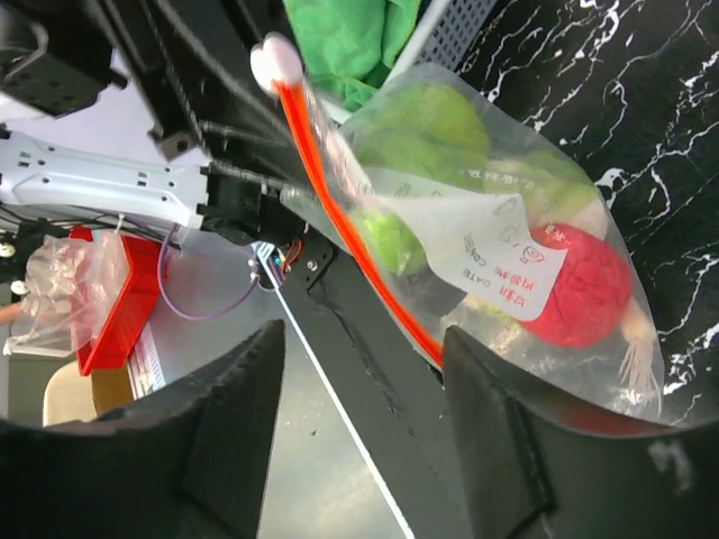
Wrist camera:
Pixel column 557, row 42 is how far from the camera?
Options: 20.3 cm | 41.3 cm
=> 41.3 cm
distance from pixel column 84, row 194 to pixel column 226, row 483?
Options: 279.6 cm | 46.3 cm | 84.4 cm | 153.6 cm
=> 46.3 cm
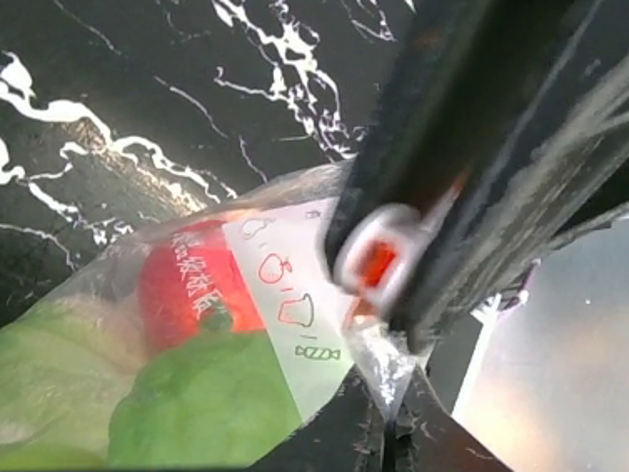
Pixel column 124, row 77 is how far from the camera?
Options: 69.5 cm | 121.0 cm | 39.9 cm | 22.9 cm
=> 39.9 cm
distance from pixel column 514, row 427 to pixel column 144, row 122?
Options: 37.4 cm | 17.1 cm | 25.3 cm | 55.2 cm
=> 37.4 cm
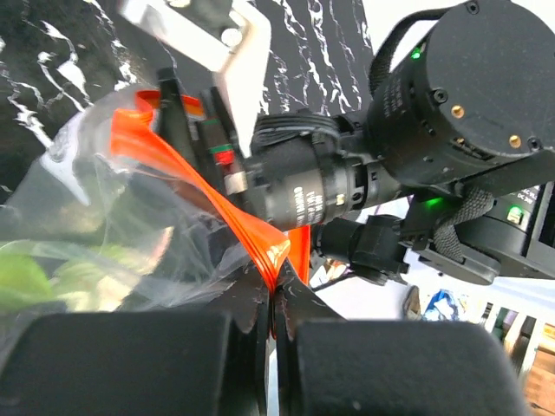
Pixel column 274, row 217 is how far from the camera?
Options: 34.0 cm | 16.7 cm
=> 16.7 cm
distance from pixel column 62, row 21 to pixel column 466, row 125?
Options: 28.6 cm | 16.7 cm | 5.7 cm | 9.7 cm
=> 28.6 cm
